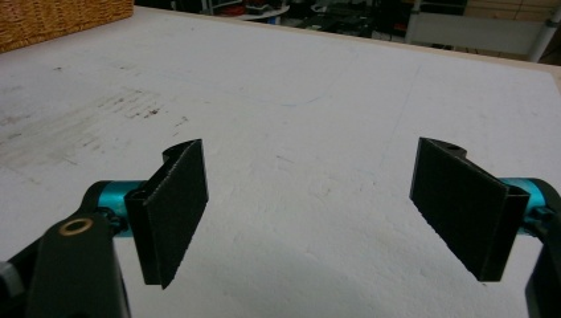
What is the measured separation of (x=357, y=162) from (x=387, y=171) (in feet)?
0.064

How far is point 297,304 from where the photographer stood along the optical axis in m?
0.122

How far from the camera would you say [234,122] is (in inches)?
9.18

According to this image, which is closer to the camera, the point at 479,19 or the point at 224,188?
the point at 224,188

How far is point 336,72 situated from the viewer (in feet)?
1.010

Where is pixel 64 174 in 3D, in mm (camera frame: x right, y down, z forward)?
(-143, 10, 188)

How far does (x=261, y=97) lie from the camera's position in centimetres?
26.6

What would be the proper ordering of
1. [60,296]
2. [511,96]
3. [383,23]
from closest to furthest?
[60,296] < [511,96] < [383,23]

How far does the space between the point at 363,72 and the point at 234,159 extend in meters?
0.187

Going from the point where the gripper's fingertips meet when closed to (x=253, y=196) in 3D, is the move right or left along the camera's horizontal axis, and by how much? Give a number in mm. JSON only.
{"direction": "left", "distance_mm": 25}

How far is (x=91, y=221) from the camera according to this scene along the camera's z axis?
6.2 cm

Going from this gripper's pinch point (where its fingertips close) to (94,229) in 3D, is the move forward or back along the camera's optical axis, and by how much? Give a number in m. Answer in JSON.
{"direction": "back", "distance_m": 0.053}

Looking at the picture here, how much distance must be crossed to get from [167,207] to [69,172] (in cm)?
15.8

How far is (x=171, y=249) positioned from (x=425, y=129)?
0.209m

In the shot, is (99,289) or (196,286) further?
(196,286)

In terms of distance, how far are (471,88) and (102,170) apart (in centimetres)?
32.5

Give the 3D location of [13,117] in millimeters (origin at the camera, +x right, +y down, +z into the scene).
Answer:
(-230, -36, 246)

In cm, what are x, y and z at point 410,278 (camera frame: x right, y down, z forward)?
(5.9, 5.5, 13.0)

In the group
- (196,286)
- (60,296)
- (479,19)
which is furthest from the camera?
(479,19)

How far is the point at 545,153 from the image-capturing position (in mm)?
198

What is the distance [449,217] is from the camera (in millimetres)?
87

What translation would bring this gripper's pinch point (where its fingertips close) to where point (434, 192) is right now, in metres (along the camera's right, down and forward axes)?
(0.042, 0.005, -0.018)

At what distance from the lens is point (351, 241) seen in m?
0.146

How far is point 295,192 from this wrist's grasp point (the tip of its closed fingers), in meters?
0.062

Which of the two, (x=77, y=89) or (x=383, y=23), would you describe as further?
(x=383, y=23)

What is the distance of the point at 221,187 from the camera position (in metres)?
0.177

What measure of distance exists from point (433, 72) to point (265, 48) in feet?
0.658
